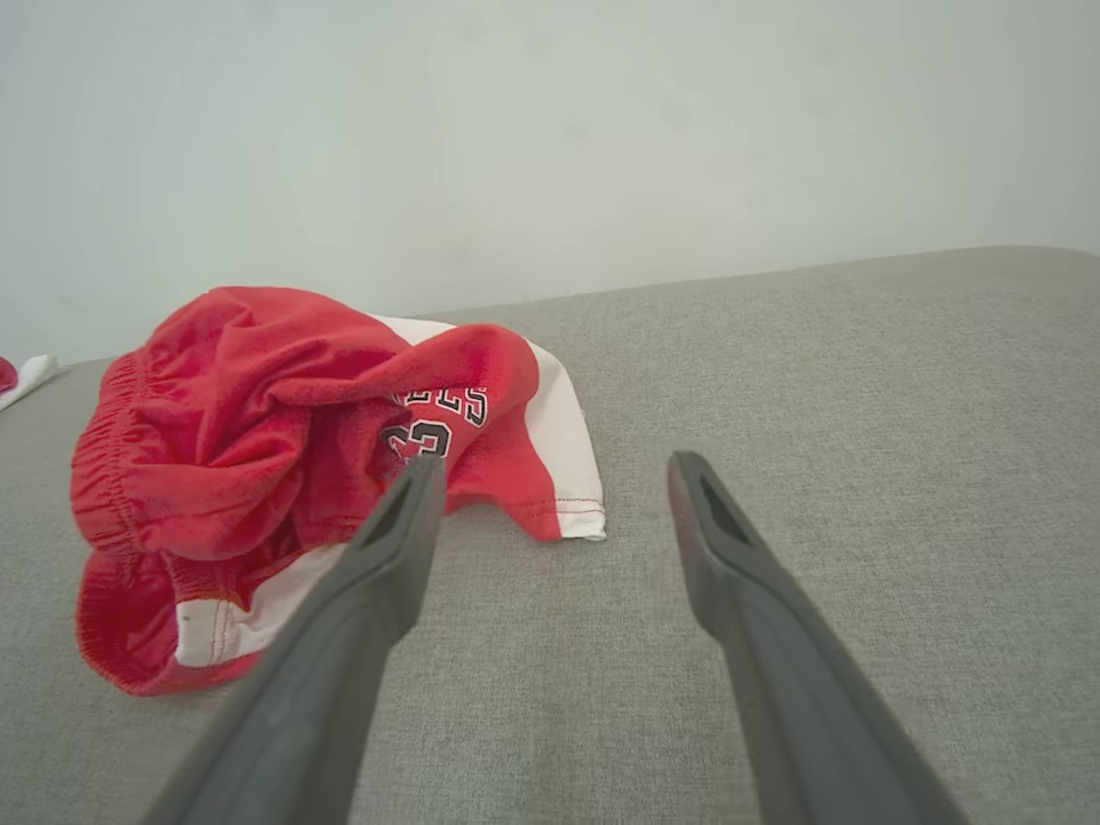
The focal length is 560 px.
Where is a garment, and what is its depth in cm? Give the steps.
Pixel: (272, 408)
Opposite edges: (84, 536), (553, 358)
Size in the image = sqrt((553 - 84)**2 + (536 - 358)**2) = 502 px
Real size ~ 19.5 cm
Depth = focal length * real size / size in the image = 560 * 19.5 / 502 = 21.8 cm
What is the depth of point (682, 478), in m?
0.103
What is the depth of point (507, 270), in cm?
61.4
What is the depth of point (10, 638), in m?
0.260
